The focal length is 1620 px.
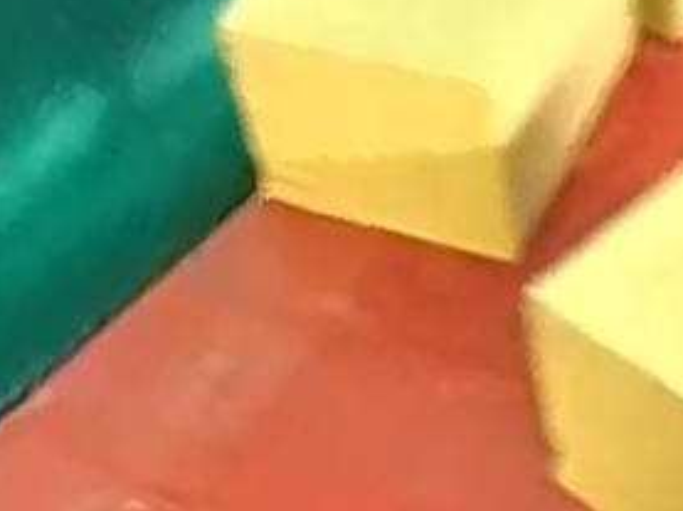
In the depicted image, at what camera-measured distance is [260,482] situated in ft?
2.008

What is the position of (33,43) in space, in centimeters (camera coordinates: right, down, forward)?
(-32.2, -22.3, 171.3)

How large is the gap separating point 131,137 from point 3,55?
0.589ft

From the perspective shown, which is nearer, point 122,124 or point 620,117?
point 620,117

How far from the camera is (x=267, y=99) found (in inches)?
26.33

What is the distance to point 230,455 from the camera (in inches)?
24.45

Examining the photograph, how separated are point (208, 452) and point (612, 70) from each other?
0.898 ft

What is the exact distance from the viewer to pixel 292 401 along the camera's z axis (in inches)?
24.86

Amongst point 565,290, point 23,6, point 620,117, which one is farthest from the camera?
point 23,6

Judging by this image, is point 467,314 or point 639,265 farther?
point 467,314

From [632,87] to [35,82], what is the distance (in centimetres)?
109.9

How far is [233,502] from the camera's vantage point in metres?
0.609

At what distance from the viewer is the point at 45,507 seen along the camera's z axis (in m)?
0.618

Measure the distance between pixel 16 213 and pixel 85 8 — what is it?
229 millimetres

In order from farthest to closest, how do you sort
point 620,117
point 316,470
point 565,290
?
1. point 620,117
2. point 316,470
3. point 565,290

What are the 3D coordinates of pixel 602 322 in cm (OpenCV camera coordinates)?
(8.3, 2.1, 50.9)

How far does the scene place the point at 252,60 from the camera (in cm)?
66.2

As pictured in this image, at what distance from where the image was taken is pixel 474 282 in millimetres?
665

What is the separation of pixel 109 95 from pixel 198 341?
1.176m

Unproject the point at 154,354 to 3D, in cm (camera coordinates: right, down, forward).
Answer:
(-7.4, 3.9, 65.4)

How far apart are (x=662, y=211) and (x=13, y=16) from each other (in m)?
1.252

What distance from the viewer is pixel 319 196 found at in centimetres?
68.4

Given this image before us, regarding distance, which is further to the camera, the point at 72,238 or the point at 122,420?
the point at 72,238
